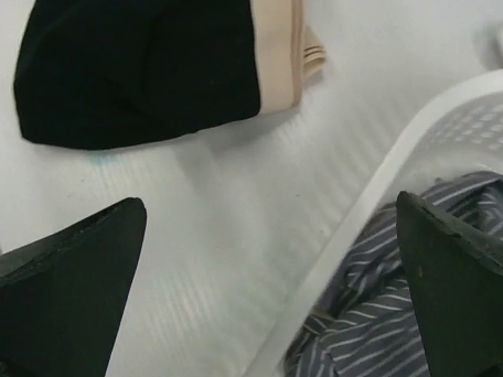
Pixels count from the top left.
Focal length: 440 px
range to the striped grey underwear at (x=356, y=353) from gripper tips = 118 mm.
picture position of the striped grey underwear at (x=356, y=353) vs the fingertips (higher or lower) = Lower.
